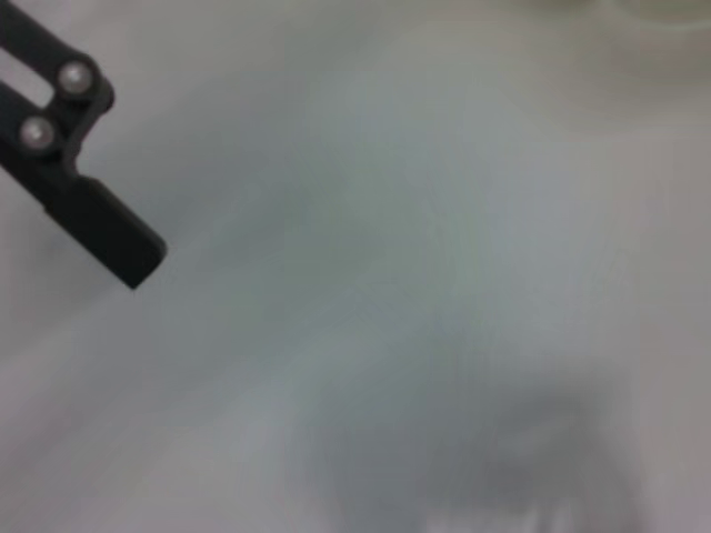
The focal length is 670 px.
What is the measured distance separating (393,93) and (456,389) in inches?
3.86

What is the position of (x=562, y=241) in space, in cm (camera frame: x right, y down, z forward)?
(6.2, -0.8, 20.9)

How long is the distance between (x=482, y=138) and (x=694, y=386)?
98 mm

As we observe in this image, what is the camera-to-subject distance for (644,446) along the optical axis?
194 millimetres

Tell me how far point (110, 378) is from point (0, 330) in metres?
0.040

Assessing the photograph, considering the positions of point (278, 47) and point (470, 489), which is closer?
point (470, 489)

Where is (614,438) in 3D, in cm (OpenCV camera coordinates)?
(7.3, 4.9, 19.5)

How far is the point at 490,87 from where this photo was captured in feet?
0.723

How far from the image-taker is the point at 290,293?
21.2cm

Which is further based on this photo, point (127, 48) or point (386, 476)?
point (127, 48)

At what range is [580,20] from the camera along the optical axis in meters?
0.223

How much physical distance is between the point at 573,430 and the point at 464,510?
39mm

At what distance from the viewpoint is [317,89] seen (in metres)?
0.225

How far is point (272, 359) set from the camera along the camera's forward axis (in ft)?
0.682

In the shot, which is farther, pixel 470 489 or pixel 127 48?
pixel 127 48

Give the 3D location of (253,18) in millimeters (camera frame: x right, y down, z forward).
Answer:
(-37, -86, 232)

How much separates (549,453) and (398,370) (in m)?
0.049

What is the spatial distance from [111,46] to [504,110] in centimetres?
13.6

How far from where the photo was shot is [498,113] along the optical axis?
21.9cm

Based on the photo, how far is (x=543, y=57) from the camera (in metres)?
0.221

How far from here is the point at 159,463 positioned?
0.669 ft
